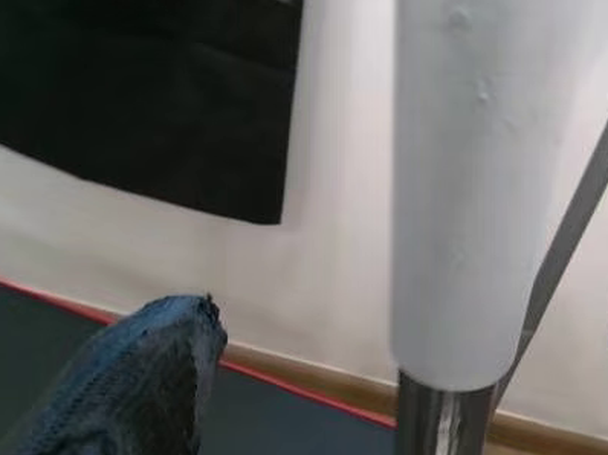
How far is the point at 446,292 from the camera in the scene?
3.33 inches

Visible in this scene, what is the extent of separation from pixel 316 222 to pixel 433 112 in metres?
0.57

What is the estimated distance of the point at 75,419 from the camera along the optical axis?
0.209ft

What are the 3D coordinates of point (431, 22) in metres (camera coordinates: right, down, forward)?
(0.014, -0.022, 0.067)

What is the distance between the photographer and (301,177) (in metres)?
0.60

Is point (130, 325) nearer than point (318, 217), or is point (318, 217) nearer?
point (130, 325)

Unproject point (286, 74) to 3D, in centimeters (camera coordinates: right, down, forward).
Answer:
(-1.3, -12.2, 50.4)

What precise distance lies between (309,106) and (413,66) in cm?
49.1

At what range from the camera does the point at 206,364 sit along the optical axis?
0.09 m

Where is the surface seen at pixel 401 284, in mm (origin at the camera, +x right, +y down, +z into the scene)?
(14, 9, 91)

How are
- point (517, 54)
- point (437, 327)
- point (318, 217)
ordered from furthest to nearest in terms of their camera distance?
point (318, 217) > point (437, 327) > point (517, 54)

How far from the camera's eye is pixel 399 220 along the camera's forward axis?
84 millimetres

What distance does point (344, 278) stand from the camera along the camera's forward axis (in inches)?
27.25

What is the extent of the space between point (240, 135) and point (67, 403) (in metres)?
0.49

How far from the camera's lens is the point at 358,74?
52.4cm

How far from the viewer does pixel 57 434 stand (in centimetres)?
6.2

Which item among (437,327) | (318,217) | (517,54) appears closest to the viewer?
(517,54)

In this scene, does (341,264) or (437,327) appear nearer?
(437,327)

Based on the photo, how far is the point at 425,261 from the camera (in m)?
0.08

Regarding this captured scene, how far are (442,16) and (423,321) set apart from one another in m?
0.04

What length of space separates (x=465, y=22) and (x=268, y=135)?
481 millimetres
